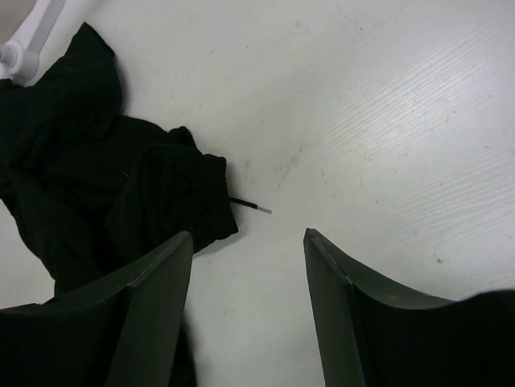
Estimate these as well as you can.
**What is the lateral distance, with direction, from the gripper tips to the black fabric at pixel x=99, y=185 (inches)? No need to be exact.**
For the black fabric at pixel x=99, y=185: 8 in to the left.

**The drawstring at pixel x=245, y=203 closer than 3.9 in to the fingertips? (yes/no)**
no

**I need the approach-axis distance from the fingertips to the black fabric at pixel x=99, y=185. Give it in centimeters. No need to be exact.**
About 19 cm along the axis.

